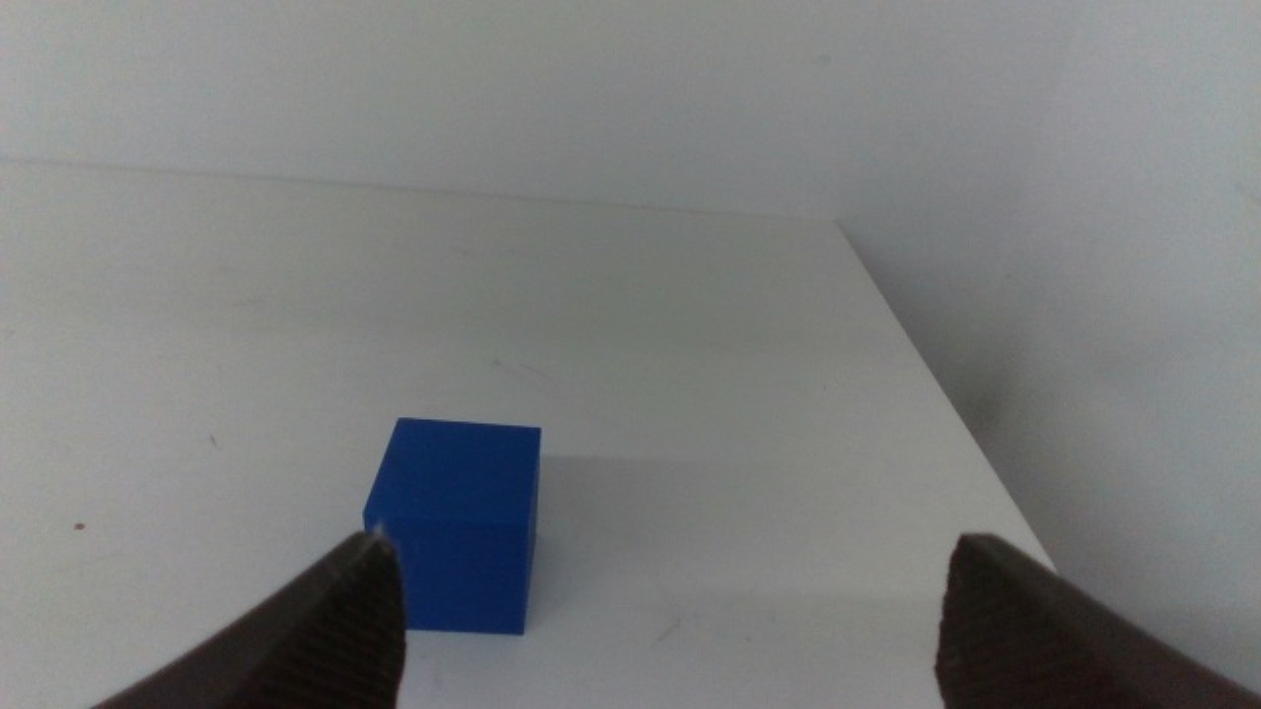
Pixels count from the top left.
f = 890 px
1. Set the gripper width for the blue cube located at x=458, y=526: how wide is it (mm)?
Probably around 52mm.
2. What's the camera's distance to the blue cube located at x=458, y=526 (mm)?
About 269mm from the camera.
